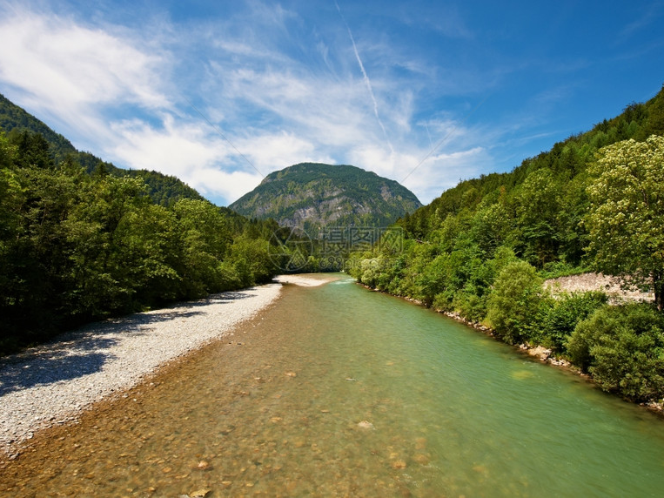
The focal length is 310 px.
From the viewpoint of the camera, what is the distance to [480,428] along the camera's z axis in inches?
448

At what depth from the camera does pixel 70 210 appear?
22724 mm

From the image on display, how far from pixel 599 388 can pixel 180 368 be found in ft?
67.6

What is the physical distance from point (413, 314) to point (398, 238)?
41591 millimetres

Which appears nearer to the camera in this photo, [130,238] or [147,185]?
[130,238]

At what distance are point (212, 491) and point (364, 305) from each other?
114 feet

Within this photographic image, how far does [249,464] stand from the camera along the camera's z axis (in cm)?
910

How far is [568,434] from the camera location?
36.5 feet

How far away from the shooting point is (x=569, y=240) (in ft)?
133

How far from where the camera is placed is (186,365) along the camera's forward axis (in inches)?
673

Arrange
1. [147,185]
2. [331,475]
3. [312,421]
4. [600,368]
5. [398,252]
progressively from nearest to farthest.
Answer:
[331,475]
[312,421]
[600,368]
[147,185]
[398,252]

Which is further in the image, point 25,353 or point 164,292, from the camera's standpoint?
point 164,292

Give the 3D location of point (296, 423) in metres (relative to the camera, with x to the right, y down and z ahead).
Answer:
(-1.28, 6.34, 11.40)

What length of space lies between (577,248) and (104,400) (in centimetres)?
4937

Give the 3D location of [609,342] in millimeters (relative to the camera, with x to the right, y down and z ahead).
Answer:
(12599, 4256, 14071)

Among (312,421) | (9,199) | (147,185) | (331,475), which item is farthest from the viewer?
(147,185)

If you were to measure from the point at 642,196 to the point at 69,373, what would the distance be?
2776 centimetres

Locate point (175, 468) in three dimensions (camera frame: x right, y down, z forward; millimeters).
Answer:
(-4308, 6064, 8709)

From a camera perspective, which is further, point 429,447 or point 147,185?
point 147,185

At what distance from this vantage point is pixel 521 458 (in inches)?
383

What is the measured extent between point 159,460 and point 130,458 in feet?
2.80

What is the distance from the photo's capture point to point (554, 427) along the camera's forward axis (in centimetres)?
1161

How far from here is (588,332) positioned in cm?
1541
